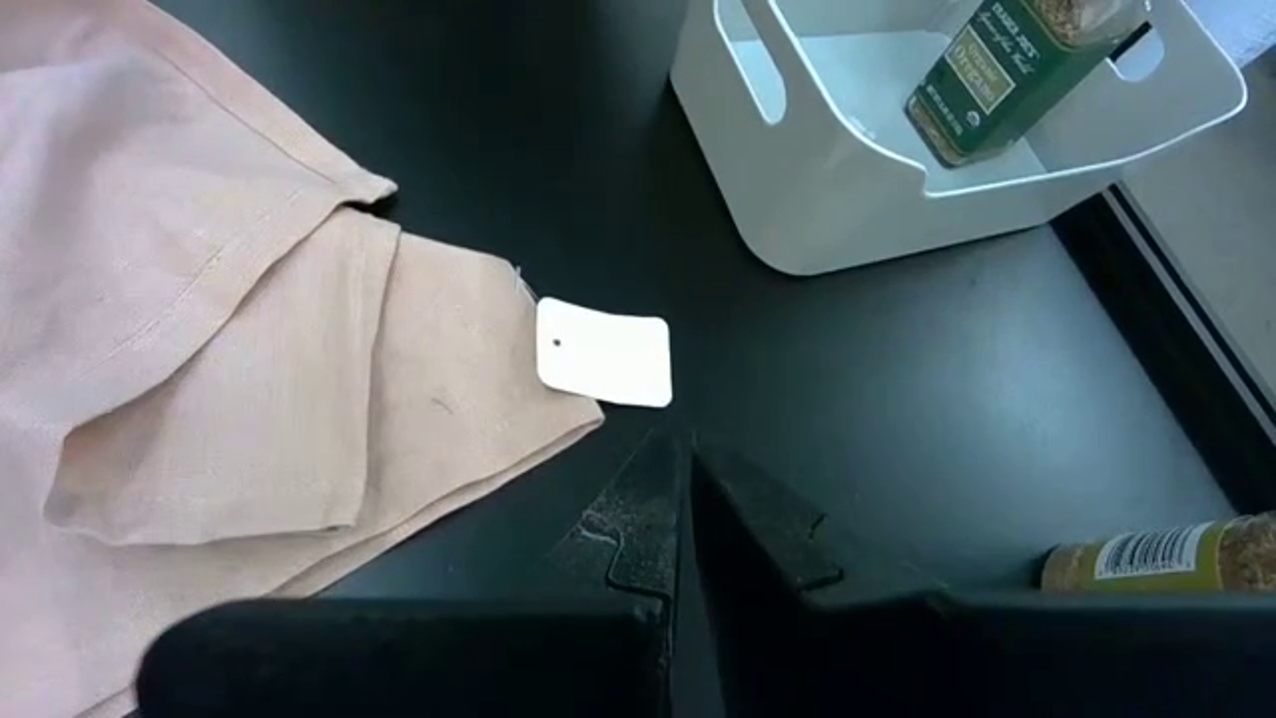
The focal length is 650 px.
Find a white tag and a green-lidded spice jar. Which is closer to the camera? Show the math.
White tag: at (601, 350), depth ≈ 22.6 cm
Green-lidded spice jar: at (1029, 46), depth ≈ 25.0 cm
Compare the depths: 22.6 < 25.0
Closer: white tag
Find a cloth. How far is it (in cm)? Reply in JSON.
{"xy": [228, 308], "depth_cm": 19.1}
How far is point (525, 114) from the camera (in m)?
0.265
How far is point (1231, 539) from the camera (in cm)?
17.8
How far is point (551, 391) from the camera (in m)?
0.213
